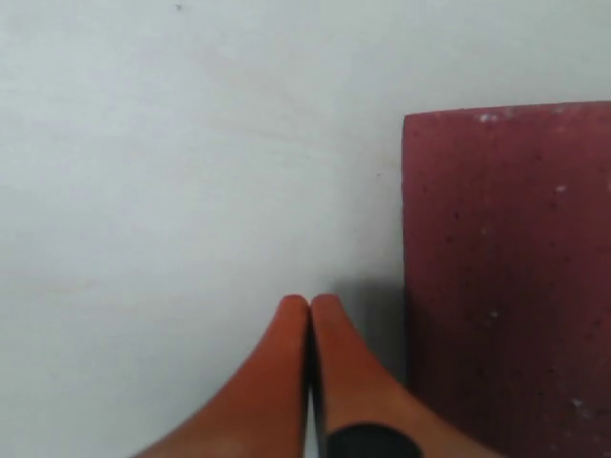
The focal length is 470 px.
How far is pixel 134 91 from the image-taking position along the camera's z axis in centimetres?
12.8

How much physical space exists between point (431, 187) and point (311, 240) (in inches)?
1.54

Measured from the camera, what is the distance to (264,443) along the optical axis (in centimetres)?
6.0

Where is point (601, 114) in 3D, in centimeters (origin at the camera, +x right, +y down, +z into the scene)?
(5.6, -1.7, 8.9)

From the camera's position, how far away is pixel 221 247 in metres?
0.139

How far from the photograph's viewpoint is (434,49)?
0.456 feet

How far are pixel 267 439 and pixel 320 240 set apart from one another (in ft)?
0.279

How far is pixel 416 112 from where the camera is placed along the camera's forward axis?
14.1 cm

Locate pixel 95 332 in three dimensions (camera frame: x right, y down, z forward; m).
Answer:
(-0.060, 0.036, 0.138)

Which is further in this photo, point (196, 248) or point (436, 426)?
point (196, 248)

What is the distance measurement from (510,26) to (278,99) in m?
0.073

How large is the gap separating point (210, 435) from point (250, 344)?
0.084 metres

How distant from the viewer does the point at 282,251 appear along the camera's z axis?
0.142 meters

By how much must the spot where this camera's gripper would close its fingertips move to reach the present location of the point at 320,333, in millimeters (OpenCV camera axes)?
(2, -7, -25)

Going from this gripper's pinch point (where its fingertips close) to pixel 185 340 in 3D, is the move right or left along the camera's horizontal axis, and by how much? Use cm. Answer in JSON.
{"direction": "left", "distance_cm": 3.7}

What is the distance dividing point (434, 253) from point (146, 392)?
9.5cm

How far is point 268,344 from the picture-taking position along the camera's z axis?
0.091 meters

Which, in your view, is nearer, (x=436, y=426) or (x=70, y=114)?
(x=436, y=426)

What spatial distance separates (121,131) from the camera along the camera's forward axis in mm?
130

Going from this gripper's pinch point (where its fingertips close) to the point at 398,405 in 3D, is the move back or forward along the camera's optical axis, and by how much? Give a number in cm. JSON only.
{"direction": "back", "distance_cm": 5.0}

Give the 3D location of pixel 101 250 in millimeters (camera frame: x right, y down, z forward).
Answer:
(-57, 12, 134)

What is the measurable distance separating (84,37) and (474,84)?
0.111 meters

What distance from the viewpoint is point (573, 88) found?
0.486 feet

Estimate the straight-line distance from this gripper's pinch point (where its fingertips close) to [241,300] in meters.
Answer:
0.031
